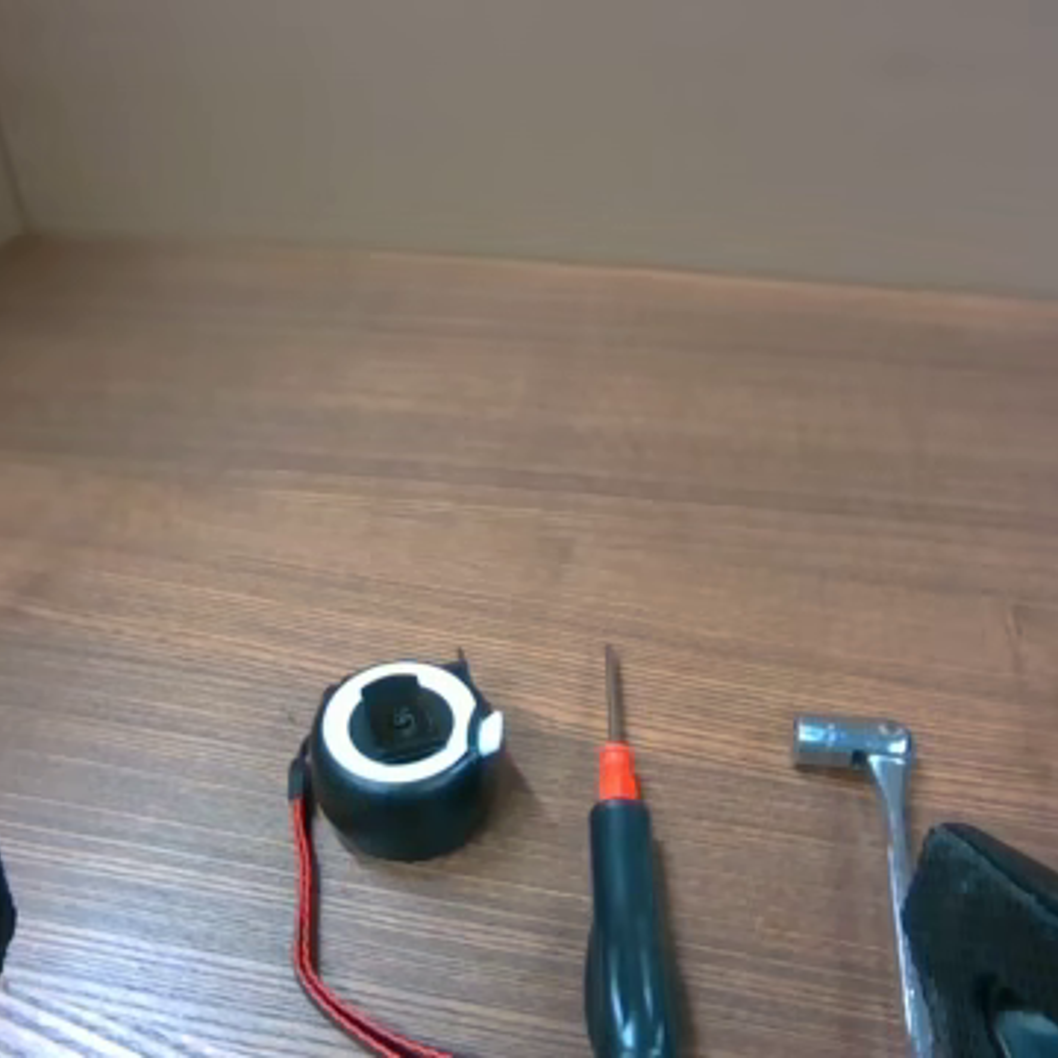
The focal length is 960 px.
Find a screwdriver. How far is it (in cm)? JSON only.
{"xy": [630, 1012], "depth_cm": 21.9}
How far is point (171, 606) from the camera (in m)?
0.37
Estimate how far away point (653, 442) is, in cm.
44.5
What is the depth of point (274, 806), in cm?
29.1
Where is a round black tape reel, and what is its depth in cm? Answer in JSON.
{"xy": [409, 730], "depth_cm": 27.0}
